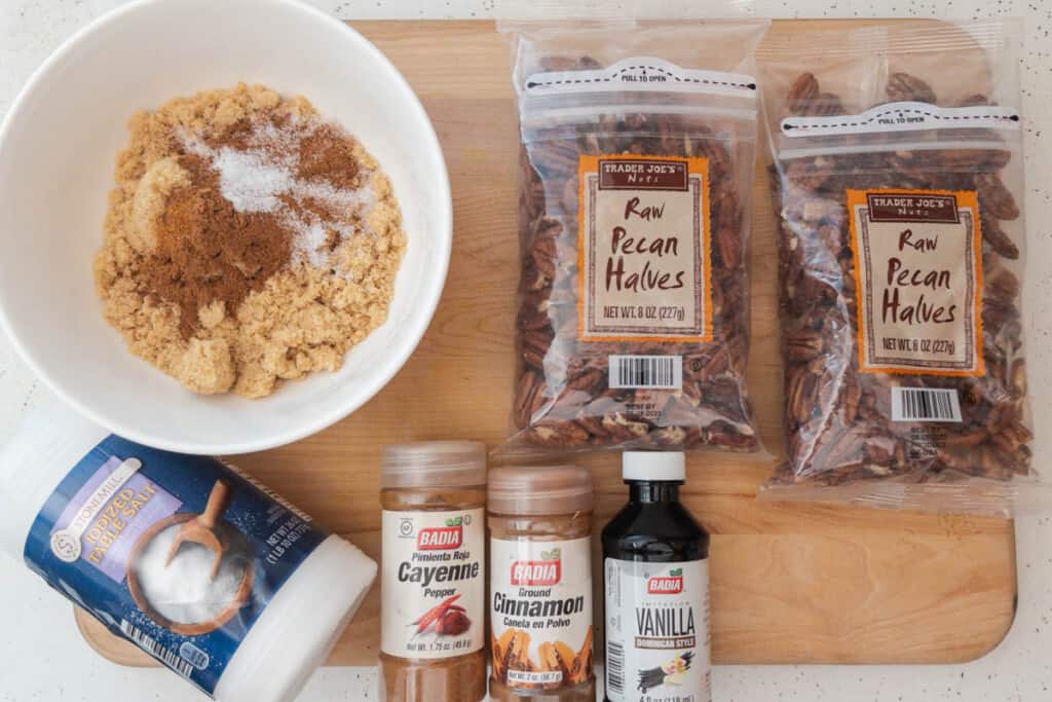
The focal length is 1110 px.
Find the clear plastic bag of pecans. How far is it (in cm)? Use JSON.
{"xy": [899, 266], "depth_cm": 49.7}
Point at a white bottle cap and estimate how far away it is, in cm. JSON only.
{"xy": [653, 466], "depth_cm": 48.2}
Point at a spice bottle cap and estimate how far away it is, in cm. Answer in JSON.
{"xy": [539, 490], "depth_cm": 47.9}
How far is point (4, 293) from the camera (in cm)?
44.6
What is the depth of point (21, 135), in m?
0.451
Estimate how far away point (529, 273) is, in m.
0.508
